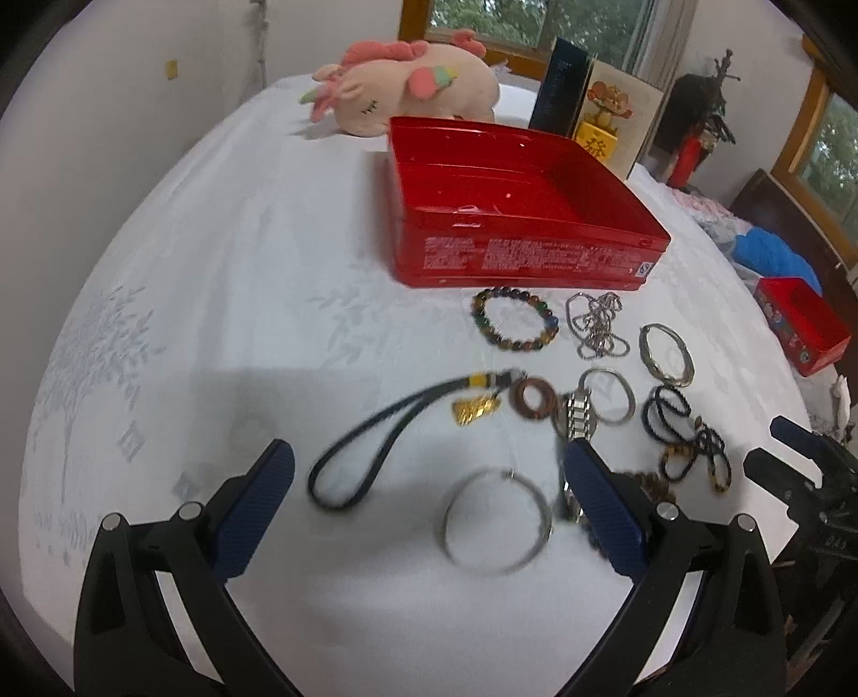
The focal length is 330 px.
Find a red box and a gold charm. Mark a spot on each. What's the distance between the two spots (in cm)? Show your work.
Red box: pixel (493, 204), depth: about 33.2 cm
Gold charm: pixel (466, 410), depth: about 19.5 cm
Offset across the image: about 20.3 cm
Depth offset = 33.2 - 19.5 = 13.7 cm
Straight-line distance = sqrt(offset across the image^2 + depth offset^2) = sqrt(20.3^2 + 13.7^2) = 24.5 cm
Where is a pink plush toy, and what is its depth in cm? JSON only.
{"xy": [379, 81], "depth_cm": 32.9}
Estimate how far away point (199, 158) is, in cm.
37.7
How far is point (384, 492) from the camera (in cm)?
16.5
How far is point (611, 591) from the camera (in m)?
0.136
